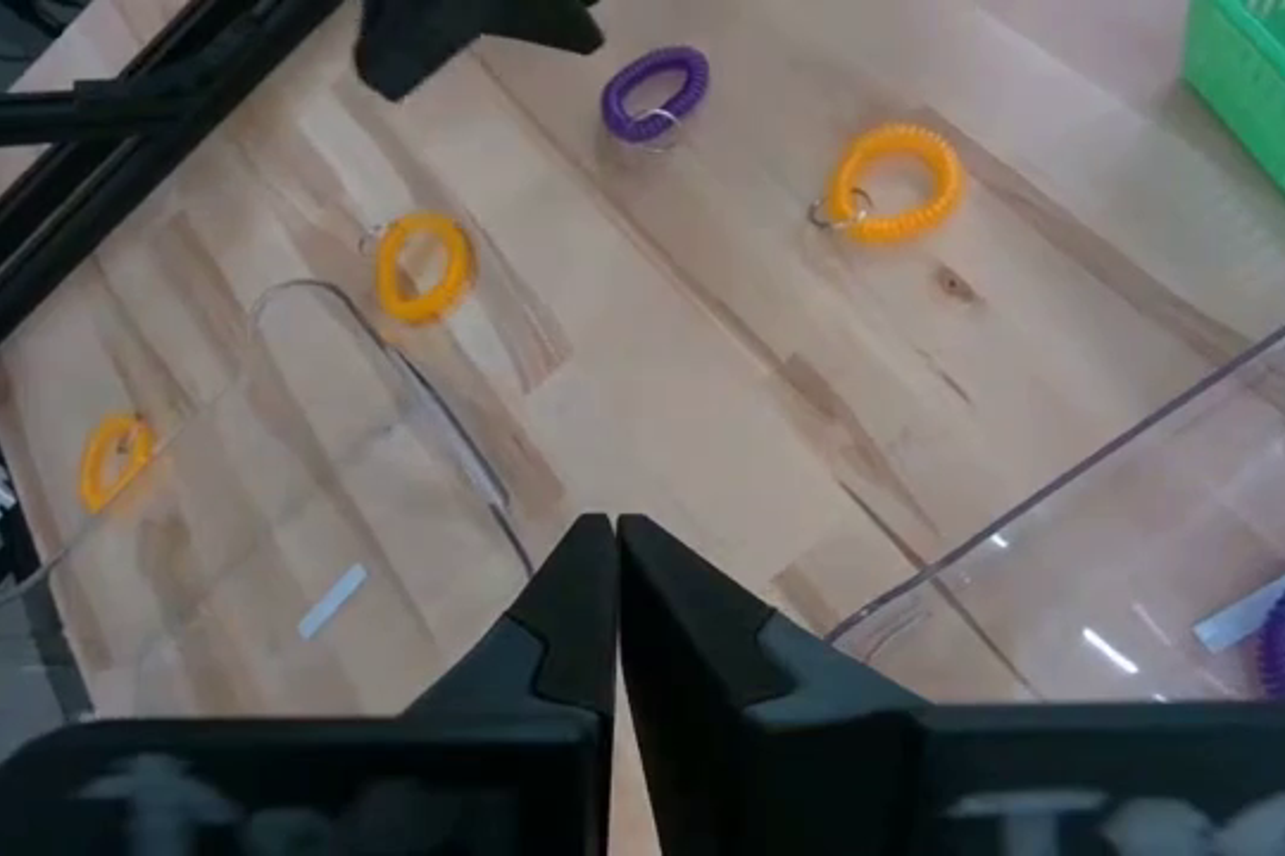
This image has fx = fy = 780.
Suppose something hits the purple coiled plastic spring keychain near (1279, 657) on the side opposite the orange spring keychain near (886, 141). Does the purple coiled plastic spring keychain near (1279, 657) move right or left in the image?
left
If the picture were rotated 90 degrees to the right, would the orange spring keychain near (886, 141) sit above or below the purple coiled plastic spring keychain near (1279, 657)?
above
